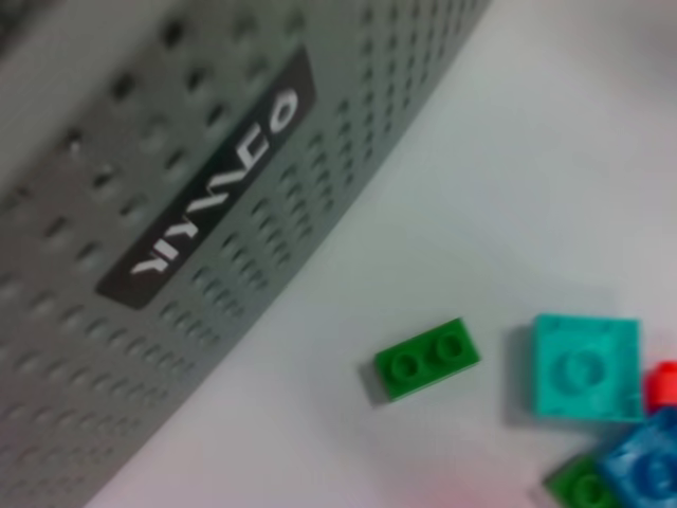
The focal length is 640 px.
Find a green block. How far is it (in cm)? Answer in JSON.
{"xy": [425, 359], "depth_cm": 20.8}
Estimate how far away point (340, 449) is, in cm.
21.1
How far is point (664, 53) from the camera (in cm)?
23.8
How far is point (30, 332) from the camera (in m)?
0.106
